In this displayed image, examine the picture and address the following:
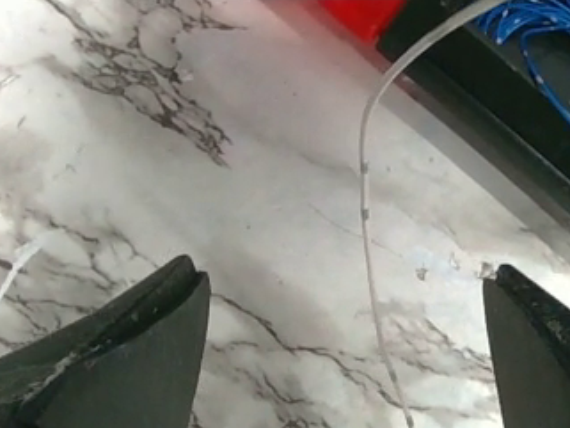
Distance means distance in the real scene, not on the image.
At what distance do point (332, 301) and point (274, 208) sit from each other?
1.52 inches

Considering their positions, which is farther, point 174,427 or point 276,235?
point 276,235

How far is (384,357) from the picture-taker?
236 millimetres

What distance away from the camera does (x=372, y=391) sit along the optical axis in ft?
0.762

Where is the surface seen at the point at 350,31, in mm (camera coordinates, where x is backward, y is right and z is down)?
(-255, 24, -68)

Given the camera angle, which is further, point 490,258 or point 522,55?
point 522,55

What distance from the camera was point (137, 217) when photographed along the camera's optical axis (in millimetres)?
241

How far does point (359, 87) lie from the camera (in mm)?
272

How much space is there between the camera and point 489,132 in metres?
0.243

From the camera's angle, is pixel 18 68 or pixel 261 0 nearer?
pixel 18 68

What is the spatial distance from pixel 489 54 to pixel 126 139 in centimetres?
12.9

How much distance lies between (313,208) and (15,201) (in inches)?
3.88

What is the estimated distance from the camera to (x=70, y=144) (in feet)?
0.809

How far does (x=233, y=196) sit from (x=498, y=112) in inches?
3.84

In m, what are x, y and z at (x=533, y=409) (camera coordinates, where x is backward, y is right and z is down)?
(-0.104, 0.038, 0.030)

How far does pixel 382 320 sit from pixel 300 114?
8.3 centimetres

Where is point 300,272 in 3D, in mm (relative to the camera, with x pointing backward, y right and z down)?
(-243, 6, 20)

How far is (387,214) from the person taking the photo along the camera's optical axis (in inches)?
10.04

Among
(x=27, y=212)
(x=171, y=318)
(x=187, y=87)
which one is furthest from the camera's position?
(x=187, y=87)

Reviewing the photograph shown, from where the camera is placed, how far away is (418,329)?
0.793ft

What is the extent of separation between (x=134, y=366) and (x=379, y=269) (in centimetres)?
14.7

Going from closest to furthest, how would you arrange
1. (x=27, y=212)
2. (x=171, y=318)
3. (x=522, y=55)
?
(x=171, y=318)
(x=27, y=212)
(x=522, y=55)

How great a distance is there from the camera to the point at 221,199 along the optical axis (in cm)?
24.7
